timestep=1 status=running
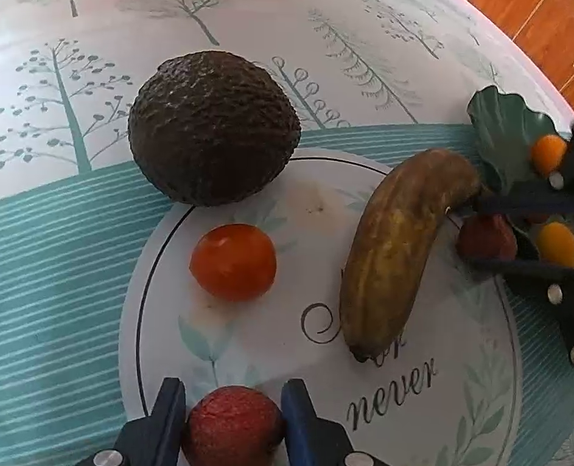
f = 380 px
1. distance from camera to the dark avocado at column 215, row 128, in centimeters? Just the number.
11.6
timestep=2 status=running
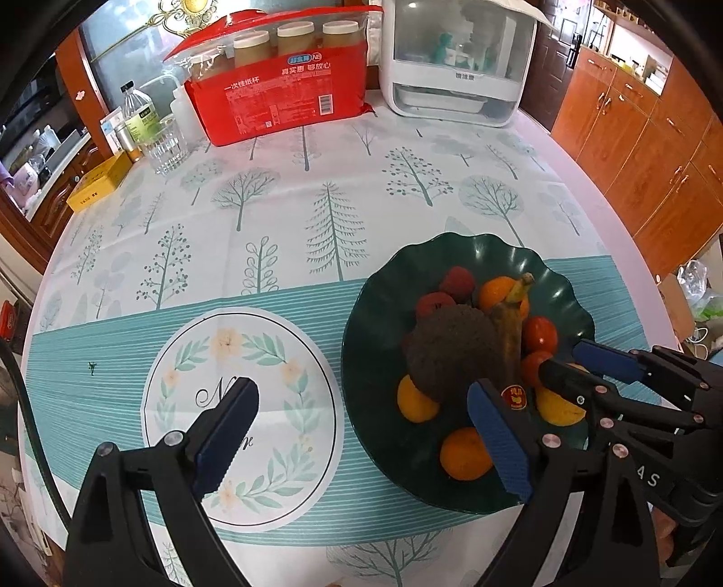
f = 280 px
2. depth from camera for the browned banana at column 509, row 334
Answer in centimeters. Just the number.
17.4
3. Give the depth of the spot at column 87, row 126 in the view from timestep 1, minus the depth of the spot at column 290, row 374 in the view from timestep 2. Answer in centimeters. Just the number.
-5.6
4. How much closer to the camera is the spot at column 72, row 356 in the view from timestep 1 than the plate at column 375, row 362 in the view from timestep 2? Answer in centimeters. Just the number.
9.4
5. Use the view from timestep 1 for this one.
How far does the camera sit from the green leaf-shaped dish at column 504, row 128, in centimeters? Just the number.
26.9
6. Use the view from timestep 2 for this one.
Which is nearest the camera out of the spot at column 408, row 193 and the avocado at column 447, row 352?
avocado at column 447, row 352
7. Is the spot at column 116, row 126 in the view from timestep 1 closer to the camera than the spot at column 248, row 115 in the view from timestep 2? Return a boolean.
true
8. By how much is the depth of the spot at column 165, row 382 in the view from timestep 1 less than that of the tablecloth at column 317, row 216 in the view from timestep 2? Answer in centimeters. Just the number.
19.0
